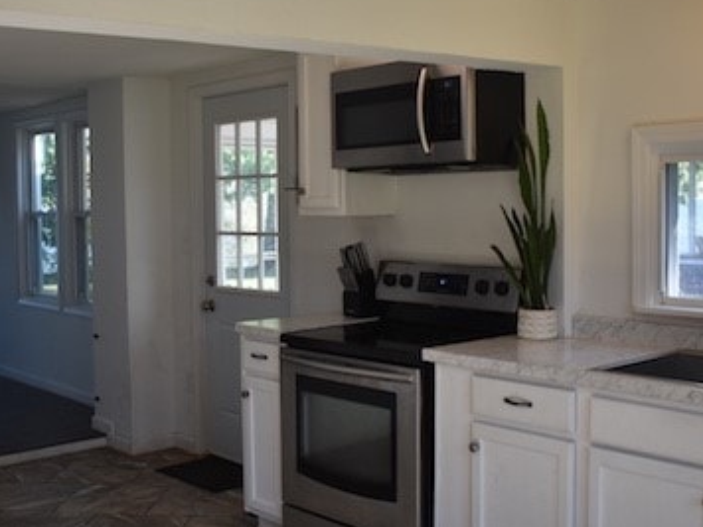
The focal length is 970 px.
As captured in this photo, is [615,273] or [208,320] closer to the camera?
[615,273]

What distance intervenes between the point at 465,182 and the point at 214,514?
183 centimetres

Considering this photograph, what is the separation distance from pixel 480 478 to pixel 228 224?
96.0 inches

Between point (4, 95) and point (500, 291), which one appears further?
point (4, 95)

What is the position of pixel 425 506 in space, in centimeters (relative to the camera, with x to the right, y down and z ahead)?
(25, 81, 326)

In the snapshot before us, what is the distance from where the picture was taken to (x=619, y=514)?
2.80 meters

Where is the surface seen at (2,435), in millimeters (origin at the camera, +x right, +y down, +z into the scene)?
(-2062, 1018, 5576)

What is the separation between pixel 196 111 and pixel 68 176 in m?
1.69

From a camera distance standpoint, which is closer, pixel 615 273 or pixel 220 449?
pixel 615 273

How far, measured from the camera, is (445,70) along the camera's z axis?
342 centimetres

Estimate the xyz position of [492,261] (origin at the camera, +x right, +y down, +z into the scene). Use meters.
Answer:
(0.55, -0.01, 3.81)

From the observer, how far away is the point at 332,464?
353cm

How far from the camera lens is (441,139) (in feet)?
11.4

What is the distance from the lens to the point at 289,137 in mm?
4656

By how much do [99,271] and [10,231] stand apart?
2.08m

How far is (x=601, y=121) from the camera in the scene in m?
3.53

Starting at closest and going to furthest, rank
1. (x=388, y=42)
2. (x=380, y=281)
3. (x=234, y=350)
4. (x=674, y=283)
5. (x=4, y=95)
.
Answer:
(x=388, y=42) < (x=674, y=283) < (x=380, y=281) < (x=234, y=350) < (x=4, y=95)

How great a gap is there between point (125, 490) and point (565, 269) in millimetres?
2397

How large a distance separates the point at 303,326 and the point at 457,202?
31.2 inches

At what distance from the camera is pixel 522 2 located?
3347mm

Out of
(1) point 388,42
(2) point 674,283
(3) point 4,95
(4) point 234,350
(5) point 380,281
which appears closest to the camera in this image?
(1) point 388,42

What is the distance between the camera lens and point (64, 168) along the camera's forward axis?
21.2 ft

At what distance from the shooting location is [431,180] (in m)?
3.98
